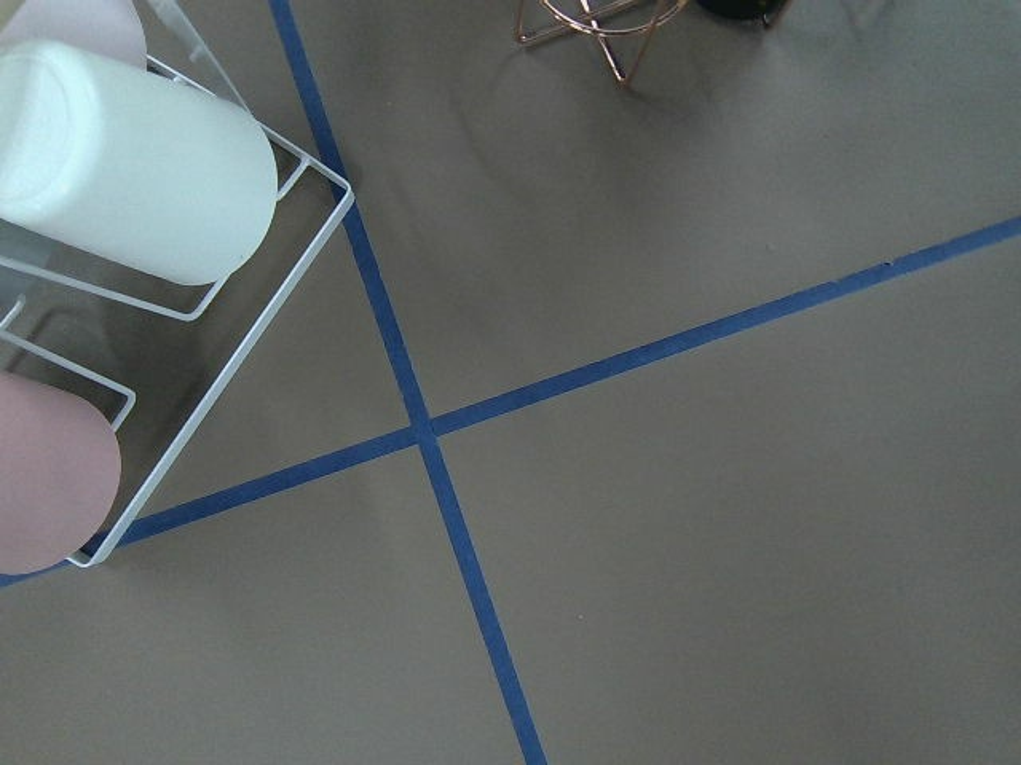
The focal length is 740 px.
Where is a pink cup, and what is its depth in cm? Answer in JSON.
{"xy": [58, 445], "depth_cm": 28.2}
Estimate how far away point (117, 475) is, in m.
0.311
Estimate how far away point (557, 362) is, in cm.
38.8
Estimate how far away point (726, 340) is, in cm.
39.4
